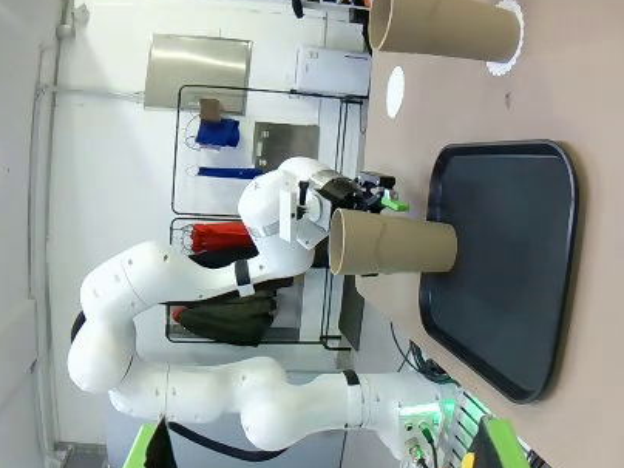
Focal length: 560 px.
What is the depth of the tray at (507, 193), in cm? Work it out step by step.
Real size ~ 26.5 cm
Opposite edges: (486, 379), (509, 142)
Apparent size = sqrt((509 - 486)**2 + (379 - 142)**2) = 238 px
Depth = focal length * real size / apparent size = 560 * 26.5 / 238 = 62.4 cm
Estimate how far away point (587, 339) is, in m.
0.45
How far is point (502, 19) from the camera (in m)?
0.55
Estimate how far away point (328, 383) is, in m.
1.04
